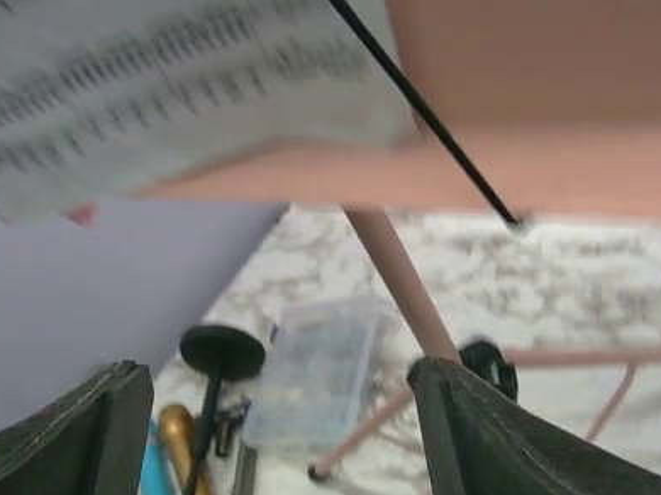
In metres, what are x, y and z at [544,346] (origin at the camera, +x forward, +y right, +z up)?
(0.698, 0.224, -0.104)

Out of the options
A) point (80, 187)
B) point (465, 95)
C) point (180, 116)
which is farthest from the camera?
point (80, 187)

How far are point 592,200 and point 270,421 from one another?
0.621 m

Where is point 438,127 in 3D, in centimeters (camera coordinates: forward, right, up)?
(20.0, 3.2, 3.5)

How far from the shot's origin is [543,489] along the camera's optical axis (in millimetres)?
74

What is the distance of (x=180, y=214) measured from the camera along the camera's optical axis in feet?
3.390

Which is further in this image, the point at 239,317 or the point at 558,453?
the point at 239,317

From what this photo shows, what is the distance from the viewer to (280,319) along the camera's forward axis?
92.7 cm

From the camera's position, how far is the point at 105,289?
94.1 centimetres

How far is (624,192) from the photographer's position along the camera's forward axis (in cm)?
16.0

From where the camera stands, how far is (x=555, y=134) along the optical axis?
0.180m

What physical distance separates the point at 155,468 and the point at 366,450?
262mm

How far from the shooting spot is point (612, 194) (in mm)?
162

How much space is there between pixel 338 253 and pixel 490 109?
79.5cm

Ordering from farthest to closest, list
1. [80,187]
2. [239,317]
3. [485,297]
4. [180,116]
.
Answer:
[239,317]
[485,297]
[80,187]
[180,116]

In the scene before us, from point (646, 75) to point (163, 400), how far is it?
2.793 ft

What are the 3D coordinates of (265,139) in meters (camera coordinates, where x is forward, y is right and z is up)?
(0.252, -0.025, 0.040)

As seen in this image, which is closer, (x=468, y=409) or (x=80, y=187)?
(x=468, y=409)

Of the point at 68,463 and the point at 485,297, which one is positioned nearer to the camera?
the point at 68,463

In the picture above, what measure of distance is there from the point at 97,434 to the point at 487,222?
32.06 inches

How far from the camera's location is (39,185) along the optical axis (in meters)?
0.280

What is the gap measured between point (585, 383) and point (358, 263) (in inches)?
14.96

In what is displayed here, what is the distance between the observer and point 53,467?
0.090 m
